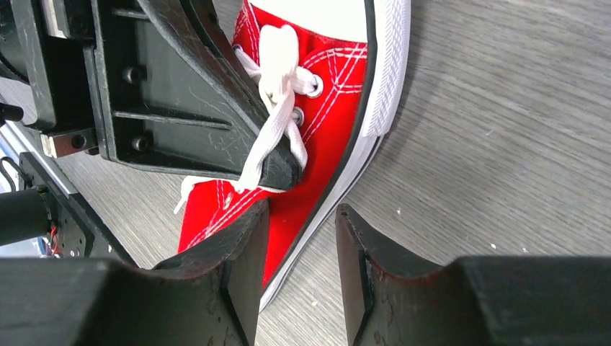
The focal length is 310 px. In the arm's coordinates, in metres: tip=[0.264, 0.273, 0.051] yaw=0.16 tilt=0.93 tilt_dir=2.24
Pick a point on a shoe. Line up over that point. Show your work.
Shoe: at (321, 48)
Where the gripper would land: (308, 206)
Gap right in the image: about 0.014 m
Gap up in the image: about 0.071 m
Image right, in the arm's axes = (cos(yaw), sin(yaw)) = (cos(0.16), sin(0.16)) = (0.987, 0.159)
Image up, in the arm's axes = (-sin(yaw), cos(yaw)) = (-0.159, 0.987)
Move = gap right * image right + gap up * image up = 0.014 * (0.987, 0.159) + 0.071 * (-0.159, 0.987) = (0.003, 0.072) m
New position = tip + move = (0.264, 0.273) + (0.003, 0.072) = (0.267, 0.345) m
Distance to move = sqrt(0.003^2 + 0.072^2) = 0.072 m
Lined up before the move (within 0.02 m)? 0.072 >= 0.02, so no
